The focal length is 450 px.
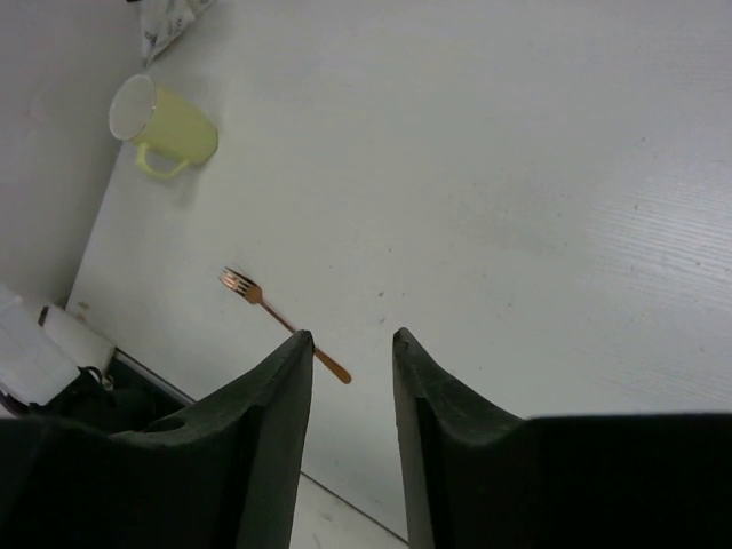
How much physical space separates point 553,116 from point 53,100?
680mm

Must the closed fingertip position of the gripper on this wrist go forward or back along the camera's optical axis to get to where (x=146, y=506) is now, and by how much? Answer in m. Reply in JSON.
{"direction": "back", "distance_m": 0.101}

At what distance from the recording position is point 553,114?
41.2 centimetres

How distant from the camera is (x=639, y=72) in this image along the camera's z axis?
1.259ft

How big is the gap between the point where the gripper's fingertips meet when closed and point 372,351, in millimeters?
320

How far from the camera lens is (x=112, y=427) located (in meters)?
0.517

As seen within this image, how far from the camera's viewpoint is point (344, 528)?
44.7 centimetres

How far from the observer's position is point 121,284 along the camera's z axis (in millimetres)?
670

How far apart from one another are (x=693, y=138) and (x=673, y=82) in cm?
5.2

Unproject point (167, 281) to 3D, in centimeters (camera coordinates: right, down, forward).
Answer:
(-27.8, 0.6, 62.4)

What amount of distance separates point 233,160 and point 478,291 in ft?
1.219

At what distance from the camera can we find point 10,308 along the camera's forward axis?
42.8 cm

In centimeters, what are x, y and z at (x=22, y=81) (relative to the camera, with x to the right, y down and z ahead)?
(-47.4, -26.9, 61.3)

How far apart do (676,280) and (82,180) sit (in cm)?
80.4

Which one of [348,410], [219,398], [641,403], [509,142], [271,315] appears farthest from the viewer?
[271,315]

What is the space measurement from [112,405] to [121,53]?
539mm

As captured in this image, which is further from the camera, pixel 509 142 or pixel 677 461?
pixel 509 142

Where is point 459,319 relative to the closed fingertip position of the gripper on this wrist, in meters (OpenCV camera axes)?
(0.091, 0.020, 0.277)

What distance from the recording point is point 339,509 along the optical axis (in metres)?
0.453

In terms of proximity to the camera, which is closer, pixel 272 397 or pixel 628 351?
pixel 272 397

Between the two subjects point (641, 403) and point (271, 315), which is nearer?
point (641, 403)

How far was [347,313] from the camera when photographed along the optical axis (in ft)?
1.587

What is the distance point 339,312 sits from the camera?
48.9 centimetres

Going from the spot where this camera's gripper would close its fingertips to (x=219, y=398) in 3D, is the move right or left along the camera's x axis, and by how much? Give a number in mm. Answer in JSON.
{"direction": "left", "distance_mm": 24}

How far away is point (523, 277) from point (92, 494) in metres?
0.400

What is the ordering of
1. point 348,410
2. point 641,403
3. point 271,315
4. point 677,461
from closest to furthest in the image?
point 677,461 < point 641,403 < point 348,410 < point 271,315

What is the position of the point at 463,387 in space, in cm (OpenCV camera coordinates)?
(1.9, 2.2, 9.2)
